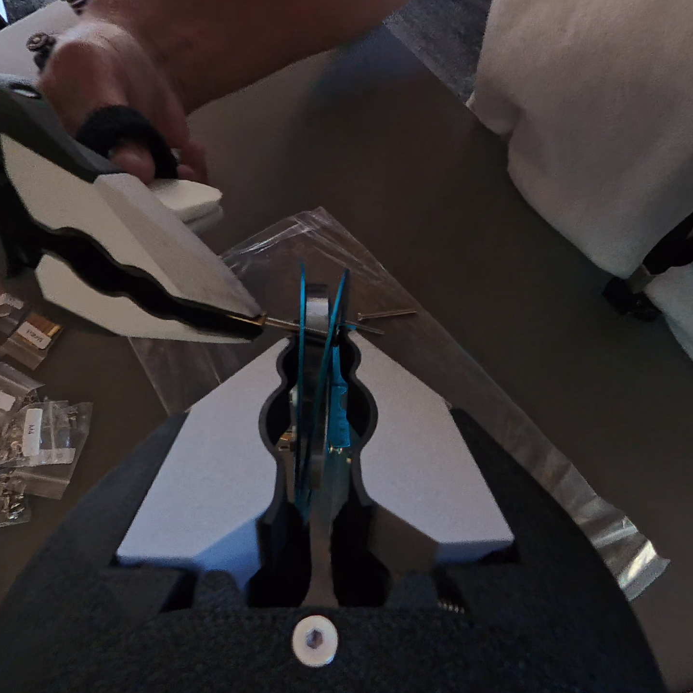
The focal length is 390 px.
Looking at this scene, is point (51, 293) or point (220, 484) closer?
point (220, 484)

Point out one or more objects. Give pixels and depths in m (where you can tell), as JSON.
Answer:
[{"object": "thin brass-tipped pin", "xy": [287, 324], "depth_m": 0.145}, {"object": "clear plastic bag", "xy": [463, 381]}]

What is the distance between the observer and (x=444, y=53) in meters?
1.474

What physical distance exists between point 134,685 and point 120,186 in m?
0.132

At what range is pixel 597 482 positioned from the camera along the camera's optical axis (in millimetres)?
208

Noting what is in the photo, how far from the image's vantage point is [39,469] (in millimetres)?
235

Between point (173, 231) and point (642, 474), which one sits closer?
point (173, 231)

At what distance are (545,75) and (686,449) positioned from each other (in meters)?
0.213

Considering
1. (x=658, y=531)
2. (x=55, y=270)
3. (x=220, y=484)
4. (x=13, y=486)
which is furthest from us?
(x=13, y=486)

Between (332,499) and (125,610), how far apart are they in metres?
0.172

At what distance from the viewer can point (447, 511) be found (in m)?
0.070

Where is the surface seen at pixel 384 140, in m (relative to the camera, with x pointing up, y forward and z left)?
(0.158, 0.316, -0.027)

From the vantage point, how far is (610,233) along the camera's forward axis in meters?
0.244

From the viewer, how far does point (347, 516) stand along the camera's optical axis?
20.9 cm

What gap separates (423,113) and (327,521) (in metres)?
0.309

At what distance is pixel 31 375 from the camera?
0.871 ft

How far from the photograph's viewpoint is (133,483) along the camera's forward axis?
0.234 feet

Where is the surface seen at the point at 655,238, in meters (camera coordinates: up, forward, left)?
(0.057, 0.226, -0.165)
